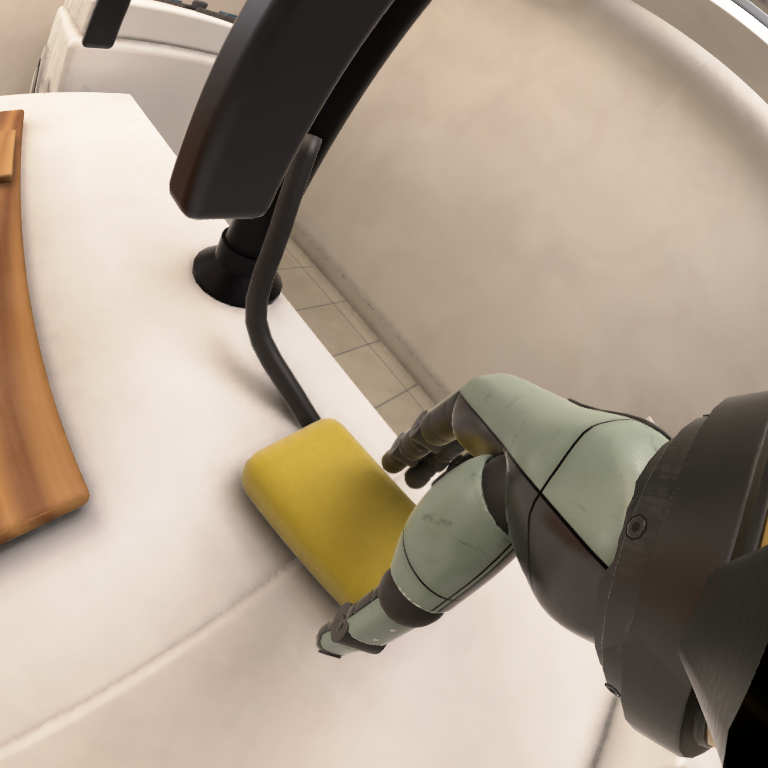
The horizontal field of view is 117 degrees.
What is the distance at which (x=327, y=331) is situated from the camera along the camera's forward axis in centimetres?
177.2

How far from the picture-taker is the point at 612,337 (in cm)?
130.6

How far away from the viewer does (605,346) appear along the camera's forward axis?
4.374ft

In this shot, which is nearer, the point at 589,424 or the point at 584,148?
the point at 589,424

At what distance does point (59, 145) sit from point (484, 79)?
64.68 inches

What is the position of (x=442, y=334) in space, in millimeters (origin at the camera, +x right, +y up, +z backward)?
(278, 235, -1761)

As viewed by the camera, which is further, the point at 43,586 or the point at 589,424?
the point at 43,586

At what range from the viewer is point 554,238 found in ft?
4.359

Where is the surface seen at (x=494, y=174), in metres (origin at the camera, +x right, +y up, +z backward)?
(0.468, 0.888, -1.378)

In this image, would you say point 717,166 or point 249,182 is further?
point 717,166

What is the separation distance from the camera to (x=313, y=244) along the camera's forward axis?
204.2 cm

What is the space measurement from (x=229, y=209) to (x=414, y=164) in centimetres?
173.8

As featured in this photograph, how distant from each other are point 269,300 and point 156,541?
8.85 inches

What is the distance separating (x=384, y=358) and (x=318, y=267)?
68.4 cm

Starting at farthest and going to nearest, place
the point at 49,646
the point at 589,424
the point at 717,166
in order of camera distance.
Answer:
the point at 717,166 → the point at 49,646 → the point at 589,424

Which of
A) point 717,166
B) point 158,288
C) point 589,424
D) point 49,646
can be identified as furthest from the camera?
point 717,166

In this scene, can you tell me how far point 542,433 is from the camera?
0.076 meters

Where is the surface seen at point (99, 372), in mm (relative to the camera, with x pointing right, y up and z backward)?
(-184, 7, -195)

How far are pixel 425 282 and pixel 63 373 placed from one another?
1.672m

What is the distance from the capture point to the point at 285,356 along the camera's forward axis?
0.299 metres

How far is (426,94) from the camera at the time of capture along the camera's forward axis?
1.401 meters

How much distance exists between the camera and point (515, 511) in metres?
0.071

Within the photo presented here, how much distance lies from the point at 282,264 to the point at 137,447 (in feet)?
6.237
